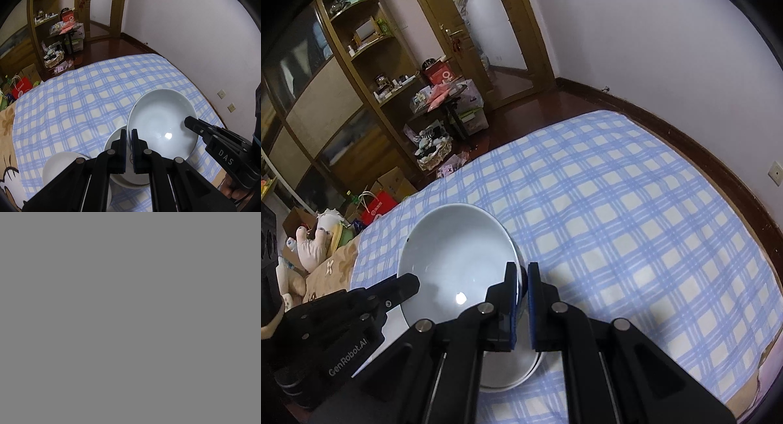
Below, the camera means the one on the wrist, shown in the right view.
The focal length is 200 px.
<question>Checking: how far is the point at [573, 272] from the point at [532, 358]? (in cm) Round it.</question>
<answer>About 15 centimetres.</answer>
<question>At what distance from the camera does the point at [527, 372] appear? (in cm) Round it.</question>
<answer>About 12 centimetres.</answer>
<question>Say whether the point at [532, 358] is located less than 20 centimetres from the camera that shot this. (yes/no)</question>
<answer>Yes.</answer>
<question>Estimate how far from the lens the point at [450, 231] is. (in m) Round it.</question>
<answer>About 0.16 metres.</answer>
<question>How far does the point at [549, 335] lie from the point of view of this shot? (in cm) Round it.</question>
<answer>About 7 centimetres.</answer>
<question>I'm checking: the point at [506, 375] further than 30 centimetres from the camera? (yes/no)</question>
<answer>No.</answer>
